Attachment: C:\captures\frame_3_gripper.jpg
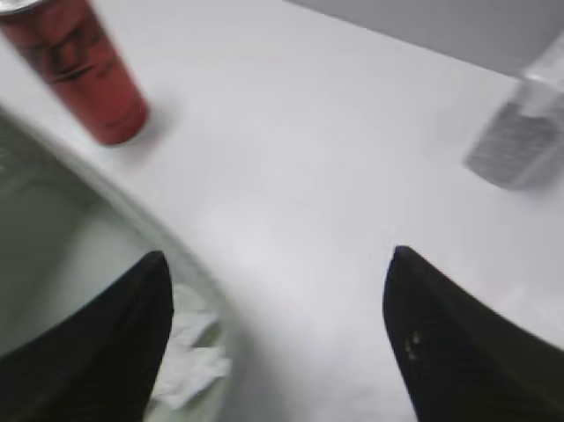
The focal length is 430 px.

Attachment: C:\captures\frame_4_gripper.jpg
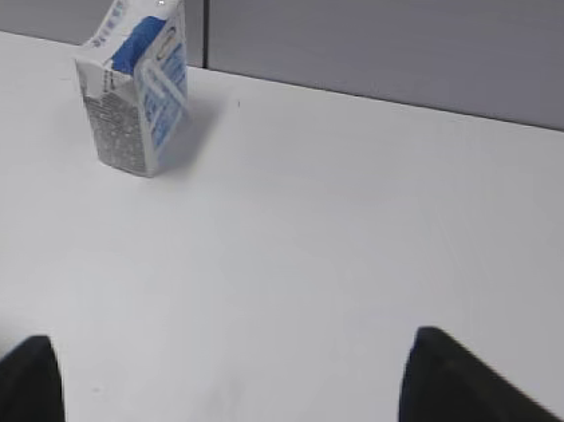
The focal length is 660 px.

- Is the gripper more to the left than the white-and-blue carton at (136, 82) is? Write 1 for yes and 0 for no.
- 0
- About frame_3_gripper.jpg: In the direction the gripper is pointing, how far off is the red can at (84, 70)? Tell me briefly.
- About 16.8 centimeters along the axis.
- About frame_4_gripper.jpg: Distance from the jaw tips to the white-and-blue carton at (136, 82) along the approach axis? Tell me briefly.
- The white-and-blue carton at (136, 82) is 25.9 centimeters ahead.
